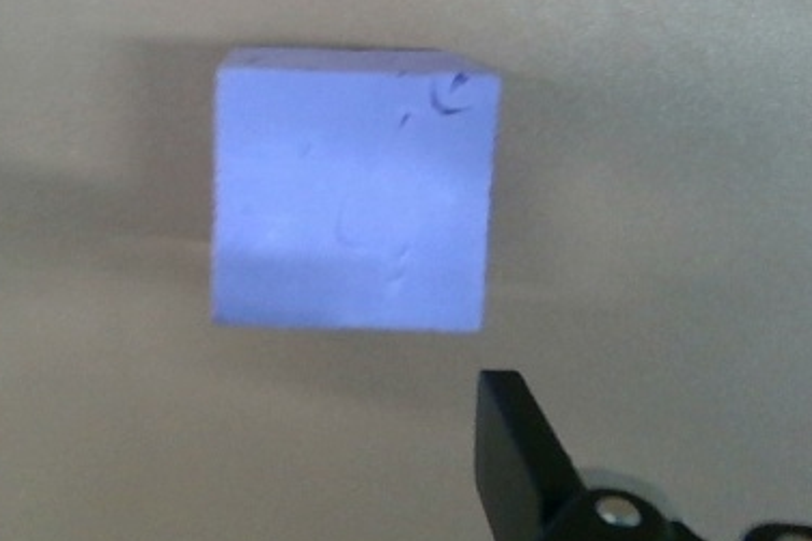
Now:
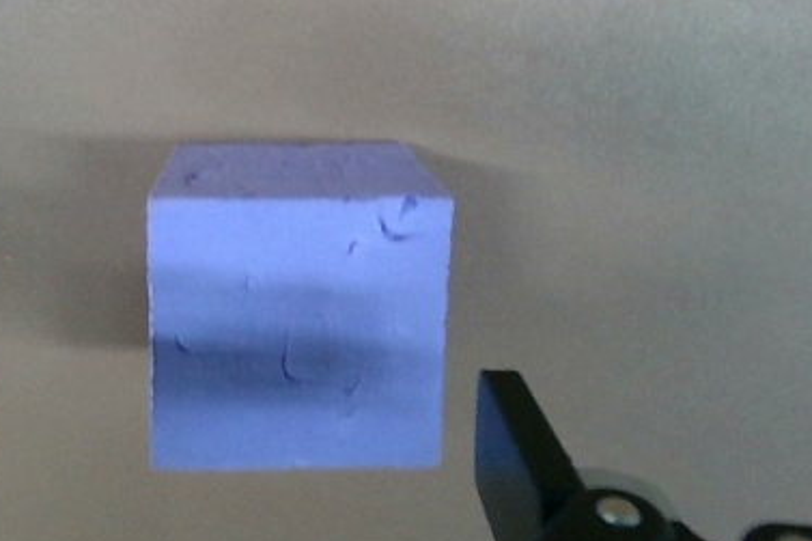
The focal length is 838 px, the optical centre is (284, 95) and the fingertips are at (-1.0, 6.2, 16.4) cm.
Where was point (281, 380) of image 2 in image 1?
[334, 243]
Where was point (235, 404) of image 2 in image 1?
[292, 265]
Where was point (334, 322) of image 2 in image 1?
[386, 189]
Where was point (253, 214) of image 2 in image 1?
[312, 85]
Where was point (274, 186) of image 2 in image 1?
[332, 65]
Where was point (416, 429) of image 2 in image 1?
[461, 294]
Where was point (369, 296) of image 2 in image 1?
[420, 165]
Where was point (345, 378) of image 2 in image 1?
[395, 243]
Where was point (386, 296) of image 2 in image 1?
[436, 166]
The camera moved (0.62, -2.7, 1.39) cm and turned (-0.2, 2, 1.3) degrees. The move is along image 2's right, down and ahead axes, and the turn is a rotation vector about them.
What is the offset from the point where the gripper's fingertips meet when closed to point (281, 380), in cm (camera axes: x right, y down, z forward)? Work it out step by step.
Same point in image 1: (334, 243)
Lens distortion: small
Corrected for the turn = (334, 243) rotated by (0.2, -2, -1.3) degrees = (308, 239)
Shift in y = 239 - 380 = -141 px
Pixels from centre = 239 - 95 = 144 px
Depth = (focal length · move down - pixels from centre · move ahead) / shift = (838 · (-2.7) - 144 · 1.39) / (-141) = (-2262.6 - 200.16) / (-141) = -2462.76 / (-141) = 17.5 cm
Right of the camera = (x - centre x) · depth / focal length = (281 - 284) · 17.5 / 838 = -0.1 cm
Down from the camera = (y - centre y) · depth / focal length = (380 - 95) · 17.5 / 838 = 6.0 cm
From the fingertips = (right, down, depth) - fingertips = (-0.1, 6.0, 17.5) - (-1.0, 6.2, 16.4) = (0.9, -0.2, 1.1) cm
If I closed now, would that point be between the fingertips? maybe
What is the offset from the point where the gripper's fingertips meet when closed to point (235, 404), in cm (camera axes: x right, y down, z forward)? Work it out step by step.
Same point in image 1: (292, 265)
Lens distortion: small
Corrected for the turn = (292, 265) rotated by (0.2, -2, -1.3) degrees = (267, 262)
Shift in y = 262 - 404 = -142 px
Pixels from centre = 262 - 95 = 167 px
Depth = (focal length · move down - pixels from centre · move ahead) / shift = (838 · (-2.7) - 167 · 1.39) / (-142) = (-2262.6 - 232.13) / (-142) = -2494.73 / (-142) = 17.6 cm
Right of the camera = (x - centre x) · depth / focal length = (235 - 284) · 17.6 / 838 = -1.0 cm
Down from the camera = (y - centre y) · depth / focal length = (404 - 95) · 17.6 / 838 = 6.5 cm
From the fingertips = (right, down, depth) - fingertips = (-1.0, 6.5, 17.6) - (-1.0, 6.2, 16.4) = (0.0, 0.3, 1.2) cm
If I closed now, would that point be between the fingertips? maybe
